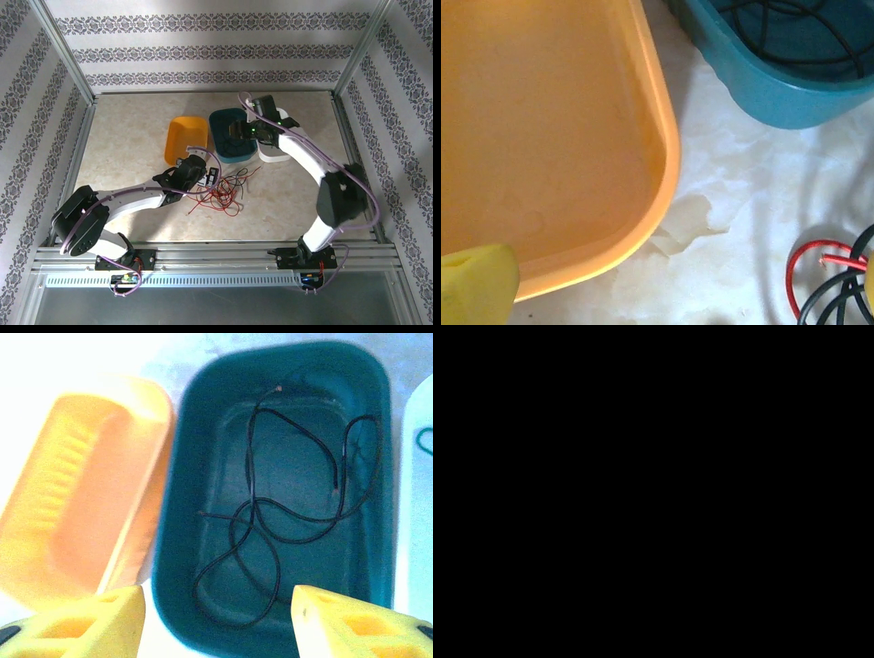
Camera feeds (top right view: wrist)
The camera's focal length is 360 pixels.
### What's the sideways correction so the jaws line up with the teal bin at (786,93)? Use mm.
right 44 millimetres

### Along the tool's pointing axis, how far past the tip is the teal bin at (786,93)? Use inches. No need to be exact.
about 4 inches

